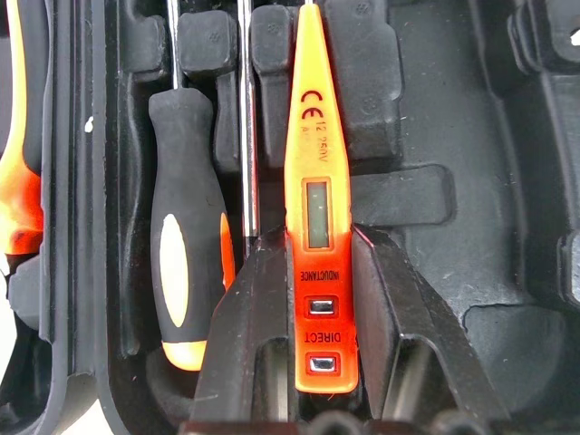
### Give me the depth of the spot at pixel column 217, row 253. [mm] Just the number.
100

### Camera distance of the spot at pixel column 526, row 372 (mm)? Just the number.
97

### I need to know if the spot at pixel column 411, row 236 is closer than 80 mm to the camera. True or false?
false

### how far away is the spot at pixel column 292, row 99 from the camera in this shot
[mm] Just the number.
97

### How far off is the spot at pixel column 507, row 24 from the spot at pixel column 146, row 43 (mm)? Just the number.
106

### Could you estimate how far the spot at pixel column 57, row 55 is from the camera (mm)? Just the number.
106

